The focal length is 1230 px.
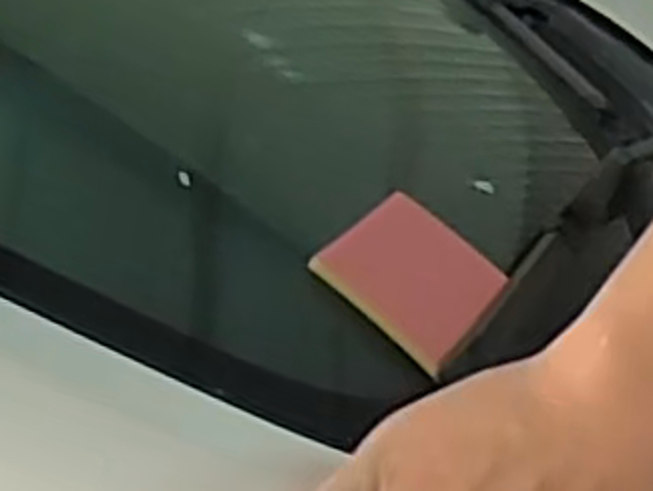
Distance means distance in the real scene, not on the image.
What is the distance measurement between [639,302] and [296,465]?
0.409 ft

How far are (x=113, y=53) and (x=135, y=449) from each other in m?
0.63

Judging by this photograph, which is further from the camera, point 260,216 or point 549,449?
point 260,216

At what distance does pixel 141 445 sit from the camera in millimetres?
385

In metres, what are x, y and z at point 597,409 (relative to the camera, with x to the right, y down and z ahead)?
(0.083, 0.050, 0.369)

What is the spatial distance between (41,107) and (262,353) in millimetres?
248

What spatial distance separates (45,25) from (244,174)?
18.4 cm

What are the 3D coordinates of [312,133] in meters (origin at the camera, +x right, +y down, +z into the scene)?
(-0.011, -0.094, 1.038)

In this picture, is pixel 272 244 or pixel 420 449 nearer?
pixel 420 449

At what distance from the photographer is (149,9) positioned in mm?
1019

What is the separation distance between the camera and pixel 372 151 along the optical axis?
105.0 centimetres

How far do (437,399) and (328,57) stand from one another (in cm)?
72.2

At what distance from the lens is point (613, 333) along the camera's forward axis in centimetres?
36.6

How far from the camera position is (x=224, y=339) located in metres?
0.95

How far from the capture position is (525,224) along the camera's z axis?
38.37 inches

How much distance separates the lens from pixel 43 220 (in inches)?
35.43

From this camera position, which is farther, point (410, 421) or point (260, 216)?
point (260, 216)

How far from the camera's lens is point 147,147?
89.6 centimetres

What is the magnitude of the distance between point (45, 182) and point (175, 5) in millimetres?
228

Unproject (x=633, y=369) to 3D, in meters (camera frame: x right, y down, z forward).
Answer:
(0.093, 0.037, 0.364)

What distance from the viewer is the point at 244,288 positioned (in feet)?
3.10
